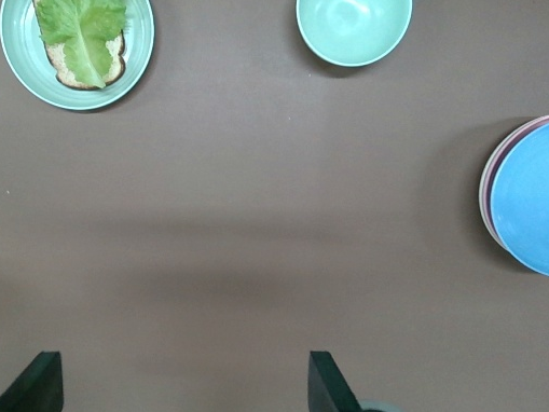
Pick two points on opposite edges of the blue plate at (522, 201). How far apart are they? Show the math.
True size ~ 15.9 cm
Edge pixels: (522, 139), (522, 262)
Size in pixels = 262 - 139 = 123 px
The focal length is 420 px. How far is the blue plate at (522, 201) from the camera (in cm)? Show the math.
Depth = focal length * true size / size in pixels = 420 * 15.9 / 123 = 54.3 cm
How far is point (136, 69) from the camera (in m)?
0.55
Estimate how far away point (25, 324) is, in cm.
62.0
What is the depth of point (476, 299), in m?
0.58
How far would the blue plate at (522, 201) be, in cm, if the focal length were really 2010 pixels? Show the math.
Depth = focal length * true size / size in pixels = 2010 * 15.9 / 123 = 259.8 cm
